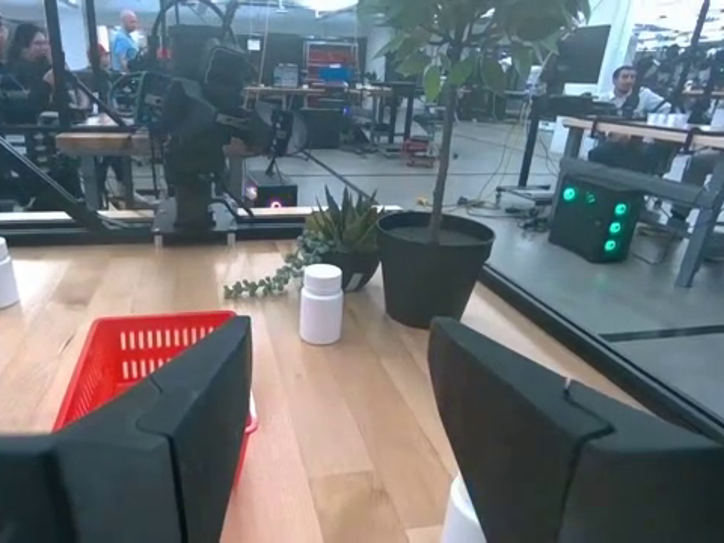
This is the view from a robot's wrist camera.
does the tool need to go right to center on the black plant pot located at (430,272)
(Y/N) Y
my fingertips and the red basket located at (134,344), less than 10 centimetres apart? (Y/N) N
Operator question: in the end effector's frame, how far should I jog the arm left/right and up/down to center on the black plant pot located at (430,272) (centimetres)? right: 12.4 centimetres; down: 11.5 centimetres
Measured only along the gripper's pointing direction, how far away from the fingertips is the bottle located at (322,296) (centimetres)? ~32.5 centimetres
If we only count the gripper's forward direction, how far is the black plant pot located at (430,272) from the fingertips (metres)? ~0.357 metres
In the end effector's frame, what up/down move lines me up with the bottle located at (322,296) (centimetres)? down: 12.7 centimetres
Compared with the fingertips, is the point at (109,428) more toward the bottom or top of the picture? bottom
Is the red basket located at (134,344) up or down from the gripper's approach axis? down
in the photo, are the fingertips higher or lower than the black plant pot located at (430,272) lower
